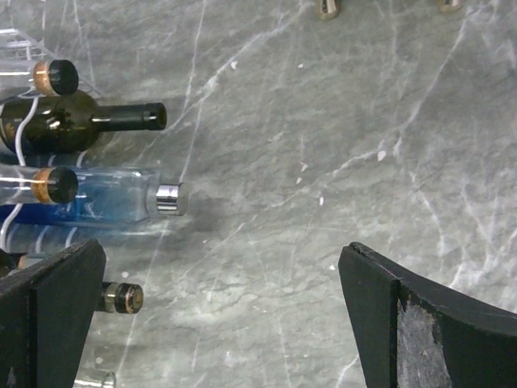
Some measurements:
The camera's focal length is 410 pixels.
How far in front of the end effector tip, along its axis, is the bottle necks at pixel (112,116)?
26.6 centimetres
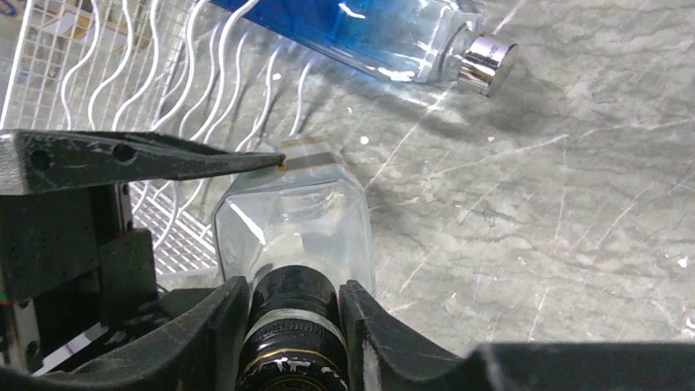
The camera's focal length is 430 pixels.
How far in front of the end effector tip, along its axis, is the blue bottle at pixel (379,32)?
23.7 centimetres
